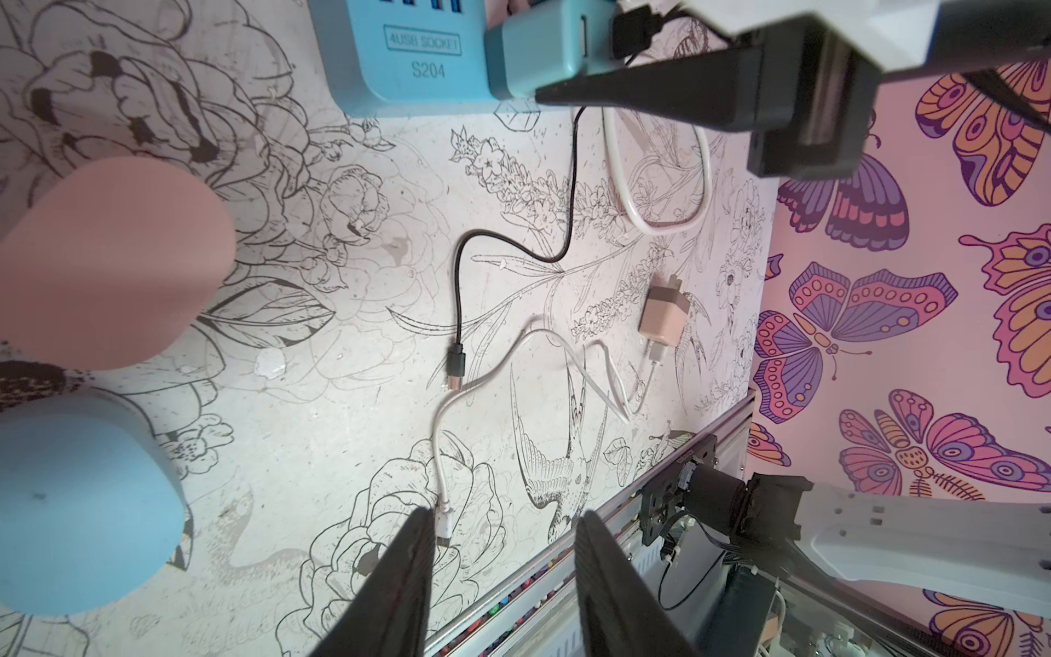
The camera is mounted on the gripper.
- Could you tell me the width of the pink charger block? [centimetres] Just the number.
= 4.0
- What's the real length of the pink charger block, longest dimension? [centimetres] Just the number.
= 6.8
- Not the pixel distance, the real one: how far is the free USB-C plug located at (x=456, y=364) from the pink charger block located at (x=662, y=319)? [centimetres] Just the number.
= 21.5
